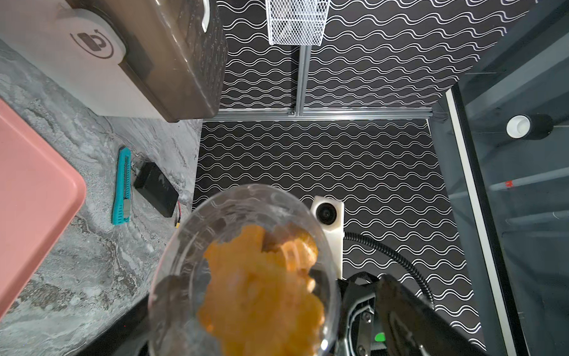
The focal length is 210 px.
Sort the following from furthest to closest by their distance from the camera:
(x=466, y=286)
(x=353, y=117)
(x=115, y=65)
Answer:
(x=353, y=117)
(x=466, y=286)
(x=115, y=65)

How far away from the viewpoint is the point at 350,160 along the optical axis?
2.739ft

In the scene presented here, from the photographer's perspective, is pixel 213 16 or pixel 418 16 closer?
pixel 213 16

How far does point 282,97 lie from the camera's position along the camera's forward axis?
31.37 inches

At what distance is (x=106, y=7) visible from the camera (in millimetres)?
188

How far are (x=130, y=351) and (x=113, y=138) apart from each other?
45.3cm

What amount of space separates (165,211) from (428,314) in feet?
1.928

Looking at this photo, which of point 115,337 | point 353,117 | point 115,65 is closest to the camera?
point 115,337

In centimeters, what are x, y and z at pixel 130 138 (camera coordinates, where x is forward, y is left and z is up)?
(44.2, 33.1, 8.0)

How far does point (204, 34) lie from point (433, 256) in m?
0.853

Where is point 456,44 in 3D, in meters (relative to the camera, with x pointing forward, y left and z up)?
(0.595, -0.495, 0.360)

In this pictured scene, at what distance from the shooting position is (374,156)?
2.747 feet

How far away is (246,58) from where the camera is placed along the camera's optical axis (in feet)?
2.067

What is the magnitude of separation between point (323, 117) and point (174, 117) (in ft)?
2.156

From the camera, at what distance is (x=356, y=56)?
0.622 metres

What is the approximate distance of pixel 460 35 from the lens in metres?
0.571

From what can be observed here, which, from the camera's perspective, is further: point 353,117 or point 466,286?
point 353,117

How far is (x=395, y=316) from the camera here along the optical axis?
8.5 cm

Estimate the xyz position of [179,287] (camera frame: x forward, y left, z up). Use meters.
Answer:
(0.067, 0.033, -0.032)

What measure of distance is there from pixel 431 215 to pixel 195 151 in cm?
87.2

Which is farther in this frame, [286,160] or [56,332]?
[286,160]

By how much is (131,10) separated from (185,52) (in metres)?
0.058

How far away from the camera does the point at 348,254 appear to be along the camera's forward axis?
2.417ft
